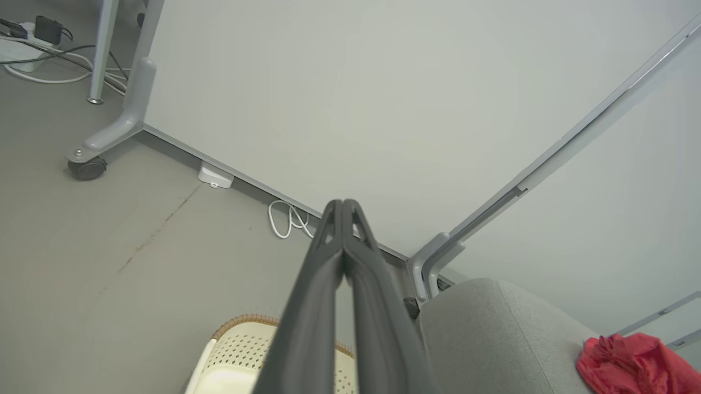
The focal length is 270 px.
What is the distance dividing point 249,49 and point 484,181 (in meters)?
0.72

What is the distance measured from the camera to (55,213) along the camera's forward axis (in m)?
0.50

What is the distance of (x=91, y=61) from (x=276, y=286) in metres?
0.99

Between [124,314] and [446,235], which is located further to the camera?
[446,235]

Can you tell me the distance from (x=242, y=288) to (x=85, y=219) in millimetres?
350

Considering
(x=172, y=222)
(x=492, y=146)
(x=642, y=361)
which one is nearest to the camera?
(x=642, y=361)

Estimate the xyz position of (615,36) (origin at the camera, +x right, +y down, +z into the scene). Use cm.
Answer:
(59.7, -34.3, 57.5)

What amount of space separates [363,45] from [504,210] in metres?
0.66

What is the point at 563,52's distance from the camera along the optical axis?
1.960ft

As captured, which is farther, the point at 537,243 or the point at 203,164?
the point at 537,243

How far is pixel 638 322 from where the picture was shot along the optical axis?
120.6 cm

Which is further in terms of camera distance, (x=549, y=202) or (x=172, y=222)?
(x=549, y=202)

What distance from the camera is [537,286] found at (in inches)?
41.71

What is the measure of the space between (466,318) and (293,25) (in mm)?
752

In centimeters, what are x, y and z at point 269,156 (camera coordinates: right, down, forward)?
(-22.9, -8.9, 75.3)

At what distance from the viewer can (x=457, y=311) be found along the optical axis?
24.77 inches

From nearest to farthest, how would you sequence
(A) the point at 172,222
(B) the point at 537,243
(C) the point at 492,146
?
1. (A) the point at 172,222
2. (C) the point at 492,146
3. (B) the point at 537,243

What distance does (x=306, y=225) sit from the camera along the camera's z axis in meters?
0.91

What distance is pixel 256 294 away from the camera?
24.77 inches

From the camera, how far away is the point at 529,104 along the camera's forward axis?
0.67m

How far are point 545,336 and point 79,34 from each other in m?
1.68

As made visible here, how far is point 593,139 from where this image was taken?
27.99 inches

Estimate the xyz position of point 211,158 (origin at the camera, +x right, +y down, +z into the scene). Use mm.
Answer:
(-398, -83, 759)
